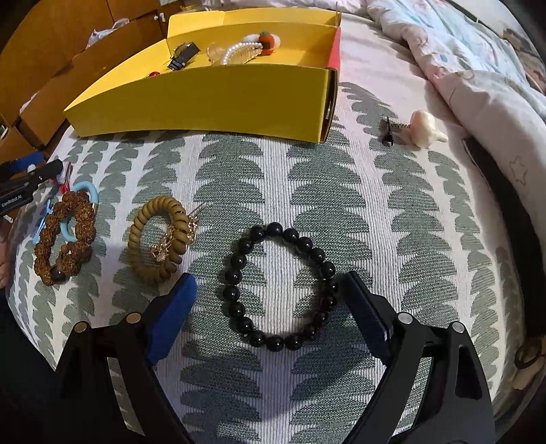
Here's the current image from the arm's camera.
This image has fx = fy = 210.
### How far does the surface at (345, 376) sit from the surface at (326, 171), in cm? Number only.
12.4

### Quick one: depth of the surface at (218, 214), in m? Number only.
0.129

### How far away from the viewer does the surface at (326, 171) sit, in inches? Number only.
5.2

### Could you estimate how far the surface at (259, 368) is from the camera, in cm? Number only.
9.3

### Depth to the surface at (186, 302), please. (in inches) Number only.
3.7

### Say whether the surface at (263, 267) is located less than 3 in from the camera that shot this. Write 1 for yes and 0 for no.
0

